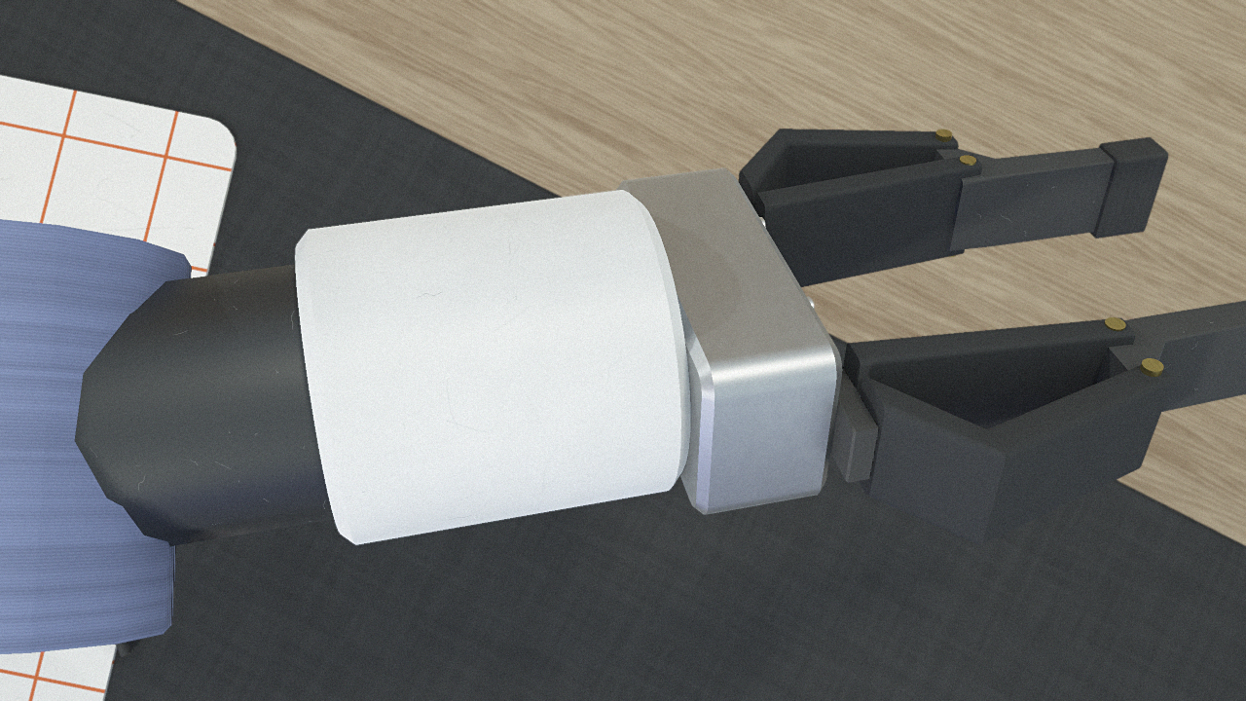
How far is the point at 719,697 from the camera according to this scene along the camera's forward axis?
0.494 metres

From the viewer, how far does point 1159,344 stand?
0.898 feet

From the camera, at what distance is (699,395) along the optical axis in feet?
0.839

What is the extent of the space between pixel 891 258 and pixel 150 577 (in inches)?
8.12

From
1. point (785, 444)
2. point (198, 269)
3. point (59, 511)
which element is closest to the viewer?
point (59, 511)

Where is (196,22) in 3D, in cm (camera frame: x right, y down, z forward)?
(-18.1, -13.9, 51.6)

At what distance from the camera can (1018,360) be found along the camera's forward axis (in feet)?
0.890

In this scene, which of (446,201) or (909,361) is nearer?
(909,361)

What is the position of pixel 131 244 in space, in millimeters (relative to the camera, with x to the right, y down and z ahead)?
(-103, -22, 254)

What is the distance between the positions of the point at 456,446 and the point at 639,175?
3.648 feet

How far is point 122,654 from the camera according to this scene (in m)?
0.482

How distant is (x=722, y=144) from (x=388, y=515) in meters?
1.132

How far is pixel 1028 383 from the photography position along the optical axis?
0.276 meters

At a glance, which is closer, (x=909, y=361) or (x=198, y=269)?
(x=909, y=361)

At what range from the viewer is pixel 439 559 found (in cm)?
49.6

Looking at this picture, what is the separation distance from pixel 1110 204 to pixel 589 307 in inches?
6.77

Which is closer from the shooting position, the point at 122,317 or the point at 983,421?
the point at 122,317

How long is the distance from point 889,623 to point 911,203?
230mm

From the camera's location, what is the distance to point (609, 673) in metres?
0.493

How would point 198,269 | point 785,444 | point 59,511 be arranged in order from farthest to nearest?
1. point 198,269
2. point 785,444
3. point 59,511

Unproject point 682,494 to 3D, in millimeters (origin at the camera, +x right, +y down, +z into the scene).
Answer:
(25, 59, 502)

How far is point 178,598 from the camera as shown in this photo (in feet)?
1.612

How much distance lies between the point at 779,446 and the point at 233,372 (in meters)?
0.116
